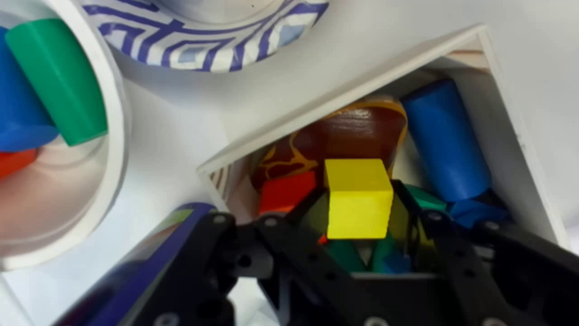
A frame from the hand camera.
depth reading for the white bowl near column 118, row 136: 6 in
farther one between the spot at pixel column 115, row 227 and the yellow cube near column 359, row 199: the spot at pixel column 115, row 227
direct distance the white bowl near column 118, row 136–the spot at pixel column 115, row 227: 4 in
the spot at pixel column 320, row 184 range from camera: 7 in
